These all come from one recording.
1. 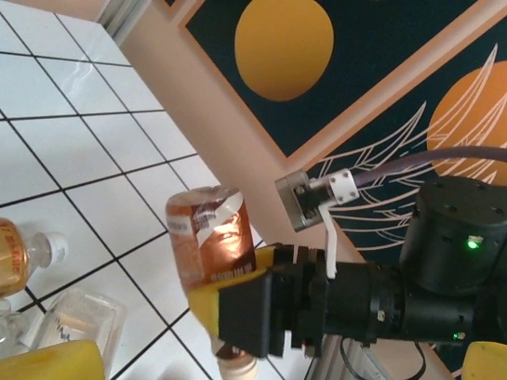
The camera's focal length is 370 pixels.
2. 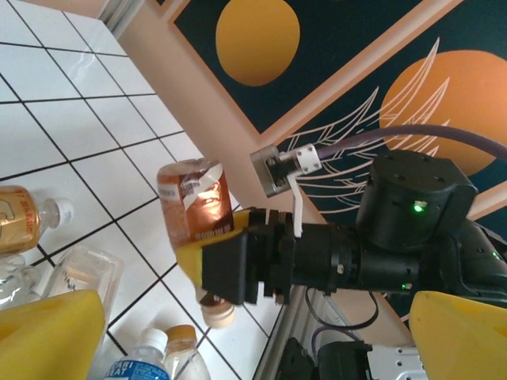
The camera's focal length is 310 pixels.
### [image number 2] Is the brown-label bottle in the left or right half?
left

